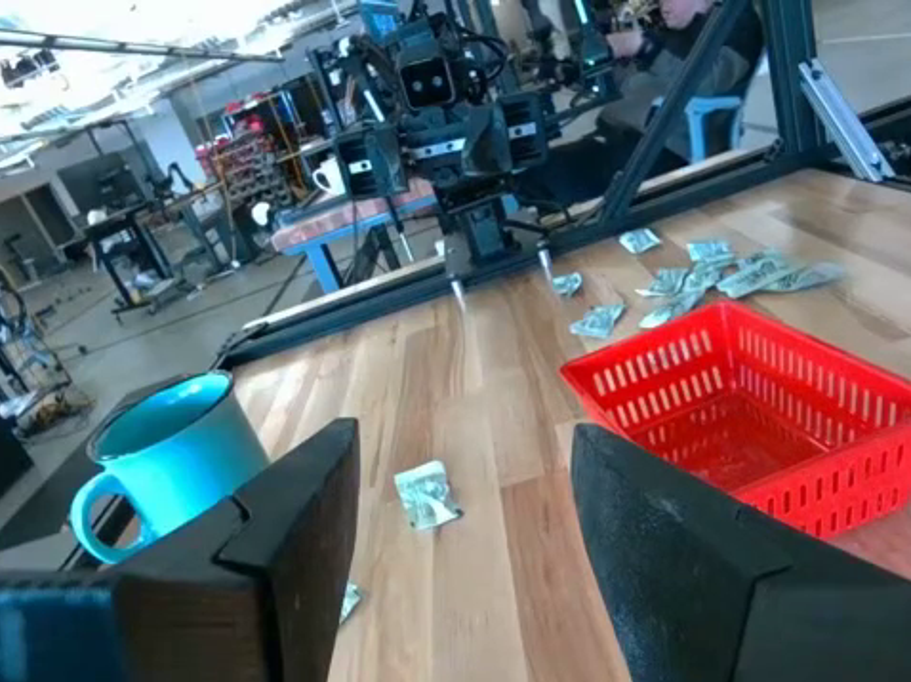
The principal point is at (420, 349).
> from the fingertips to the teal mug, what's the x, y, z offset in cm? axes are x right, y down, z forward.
(-17.1, 5.2, 30.2)
